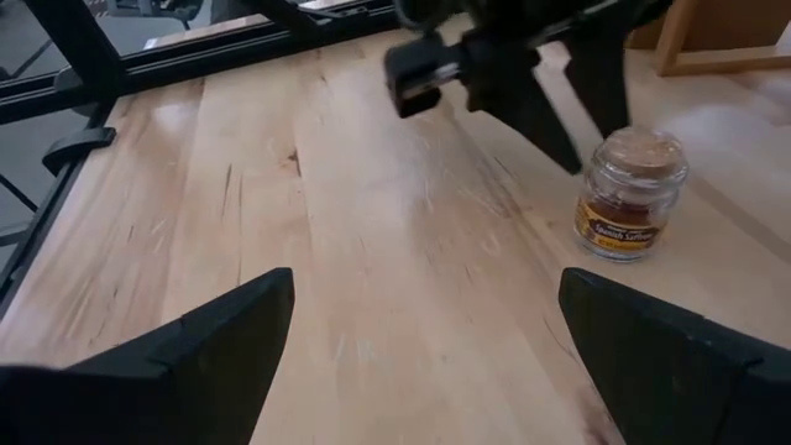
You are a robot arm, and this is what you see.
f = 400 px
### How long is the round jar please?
Maybe 6.3 centimeters.

